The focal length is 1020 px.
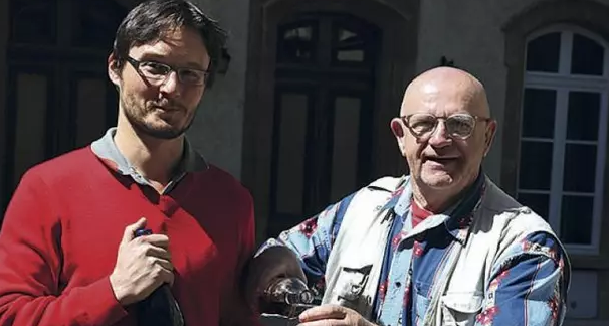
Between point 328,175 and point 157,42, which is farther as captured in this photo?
point 328,175

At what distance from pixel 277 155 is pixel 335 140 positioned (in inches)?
23.8

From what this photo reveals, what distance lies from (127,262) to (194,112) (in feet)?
1.36

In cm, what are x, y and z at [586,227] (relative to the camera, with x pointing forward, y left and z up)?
(1060, -292, -67)

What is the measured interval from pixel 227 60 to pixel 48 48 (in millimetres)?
1657

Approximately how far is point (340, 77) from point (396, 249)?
7.63 metres

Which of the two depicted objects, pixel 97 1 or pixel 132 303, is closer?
pixel 132 303

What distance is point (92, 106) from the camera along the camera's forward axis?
9642mm

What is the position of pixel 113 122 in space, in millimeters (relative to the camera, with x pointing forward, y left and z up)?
(9650, 1811, 385)

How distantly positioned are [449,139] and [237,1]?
7401mm

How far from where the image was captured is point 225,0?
9.52 meters

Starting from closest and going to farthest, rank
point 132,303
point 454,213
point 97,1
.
point 132,303
point 454,213
point 97,1

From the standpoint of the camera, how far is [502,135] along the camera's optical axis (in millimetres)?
10032

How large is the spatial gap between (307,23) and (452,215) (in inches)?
302

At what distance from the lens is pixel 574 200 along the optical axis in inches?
416

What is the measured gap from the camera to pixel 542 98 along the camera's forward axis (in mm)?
10345

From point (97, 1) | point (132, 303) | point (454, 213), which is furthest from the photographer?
point (97, 1)

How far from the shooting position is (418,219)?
247 centimetres

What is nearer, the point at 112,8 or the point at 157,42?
the point at 157,42

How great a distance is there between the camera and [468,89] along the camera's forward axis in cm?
234

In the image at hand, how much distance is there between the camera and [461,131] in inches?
92.0

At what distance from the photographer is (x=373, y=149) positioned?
10025mm

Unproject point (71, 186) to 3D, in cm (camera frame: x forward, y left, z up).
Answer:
(215, 49, -5)
